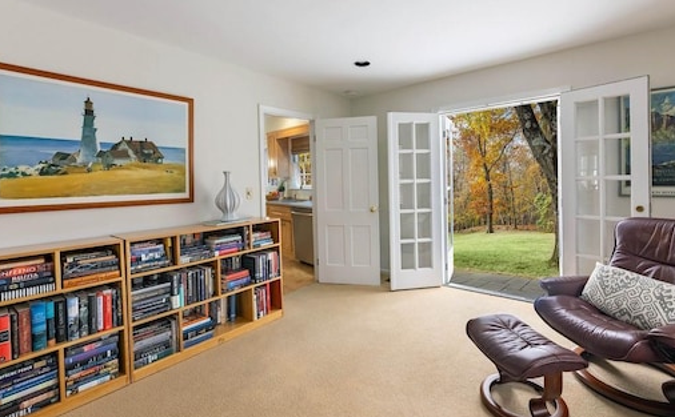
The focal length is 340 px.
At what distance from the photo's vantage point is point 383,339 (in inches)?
108

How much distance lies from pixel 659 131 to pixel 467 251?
3.62 metres

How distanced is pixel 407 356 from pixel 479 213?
5.37 metres

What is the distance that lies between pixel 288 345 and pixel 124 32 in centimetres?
271

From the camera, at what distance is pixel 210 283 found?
110 inches

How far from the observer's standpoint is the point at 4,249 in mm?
2108

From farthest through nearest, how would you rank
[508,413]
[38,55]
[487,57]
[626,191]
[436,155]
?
[436,155] → [487,57] → [626,191] → [38,55] → [508,413]

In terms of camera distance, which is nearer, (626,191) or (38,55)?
(38,55)

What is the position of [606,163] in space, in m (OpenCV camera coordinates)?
(2.28, -0.39, 2.80)

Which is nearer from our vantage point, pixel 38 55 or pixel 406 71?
pixel 38 55

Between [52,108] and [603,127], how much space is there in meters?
4.15

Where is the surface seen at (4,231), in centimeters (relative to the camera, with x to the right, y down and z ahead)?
(-204, 14, 218)

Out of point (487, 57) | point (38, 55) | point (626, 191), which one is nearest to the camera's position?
point (38, 55)

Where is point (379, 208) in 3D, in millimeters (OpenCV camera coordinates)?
(561, -6, 4456)

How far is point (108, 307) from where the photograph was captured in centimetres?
222

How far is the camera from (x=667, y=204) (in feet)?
8.79

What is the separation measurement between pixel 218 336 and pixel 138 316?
650 mm

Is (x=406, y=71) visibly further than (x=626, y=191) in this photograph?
Yes

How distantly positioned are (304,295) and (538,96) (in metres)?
3.18

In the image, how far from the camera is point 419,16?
2414mm

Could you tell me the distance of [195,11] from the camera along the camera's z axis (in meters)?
2.30

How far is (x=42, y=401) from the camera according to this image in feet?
6.56

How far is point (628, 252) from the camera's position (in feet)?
7.53
